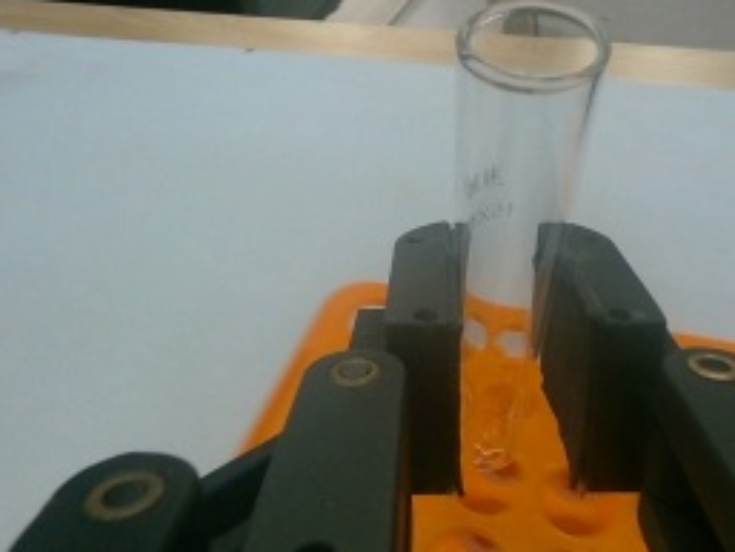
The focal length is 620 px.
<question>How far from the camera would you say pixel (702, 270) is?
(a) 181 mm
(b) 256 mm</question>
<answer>b</answer>
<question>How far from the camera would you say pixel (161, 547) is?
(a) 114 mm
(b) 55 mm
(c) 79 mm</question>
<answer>b</answer>
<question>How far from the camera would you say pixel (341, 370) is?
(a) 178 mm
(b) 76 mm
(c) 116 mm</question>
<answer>b</answer>
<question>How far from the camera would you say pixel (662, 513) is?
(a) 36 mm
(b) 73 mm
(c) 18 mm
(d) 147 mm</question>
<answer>b</answer>
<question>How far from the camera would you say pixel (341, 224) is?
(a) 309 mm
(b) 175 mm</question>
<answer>a</answer>
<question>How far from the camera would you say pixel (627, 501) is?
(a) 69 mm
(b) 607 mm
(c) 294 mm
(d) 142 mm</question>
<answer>d</answer>
